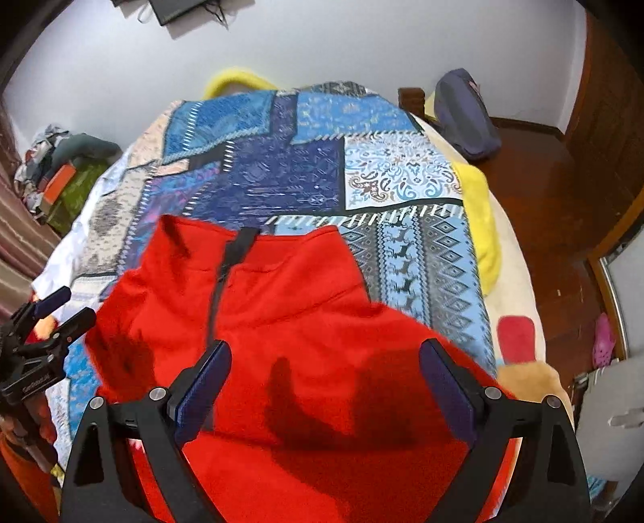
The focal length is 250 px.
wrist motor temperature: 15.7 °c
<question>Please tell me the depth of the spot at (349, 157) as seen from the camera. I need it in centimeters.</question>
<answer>28.1</answer>
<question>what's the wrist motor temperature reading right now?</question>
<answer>the wrist motor temperature is 15.7 °c.</answer>
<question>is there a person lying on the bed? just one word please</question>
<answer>no</answer>
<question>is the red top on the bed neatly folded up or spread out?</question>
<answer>spread out</answer>
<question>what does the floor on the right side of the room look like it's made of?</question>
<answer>it looks like it's made of dark, shiny wood.</answer>
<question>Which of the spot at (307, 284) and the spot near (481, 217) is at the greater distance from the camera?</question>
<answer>spot near (481, 217)</answer>
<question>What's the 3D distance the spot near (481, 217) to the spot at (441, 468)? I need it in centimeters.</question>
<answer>23.7</answer>
